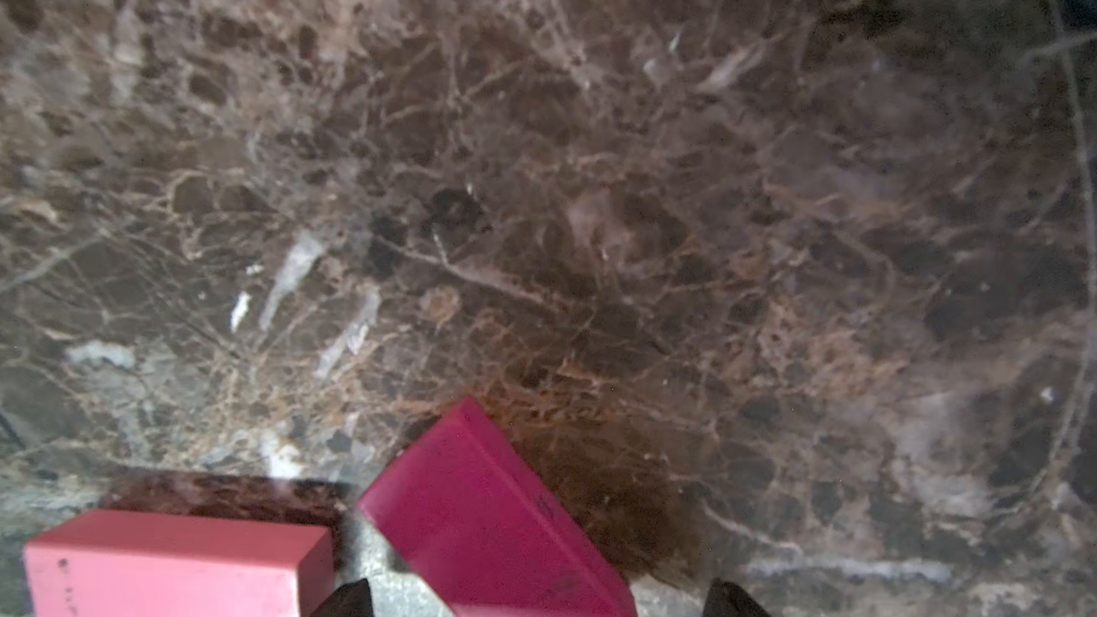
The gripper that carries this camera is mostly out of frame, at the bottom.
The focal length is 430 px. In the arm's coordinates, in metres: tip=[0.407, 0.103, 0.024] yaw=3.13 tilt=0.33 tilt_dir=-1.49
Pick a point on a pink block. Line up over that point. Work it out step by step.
Pink block: pixel (470, 517)
Going straight down, the gripper lands at: (536, 603)
Offset right in the picture ≈ -0.013 m
Offset up in the picture ≈ 0.022 m
Picture right, in the arm's axes = (cos(yaw), sin(yaw)) = (cos(3.13), sin(3.13)) = (-1.000, 0.012)
Picture up, in the arm's axes = (-sin(yaw), cos(yaw)) = (-0.012, -1.000)
Move = offset right * picture right + offset up * picture up = -0.013 * (-1.000, 0.012) + 0.022 * (-0.012, -1.000) = (0.013, -0.022) m
Goal = tip + move = (0.407, 0.103) + (0.013, -0.022) = (0.420, 0.081) m
Distance to move = sqrt(0.013^2 + (-0.022)^2) = 0.026 m
Lined up already (within 0.02 m)? 0.026 >= 0.02, so no
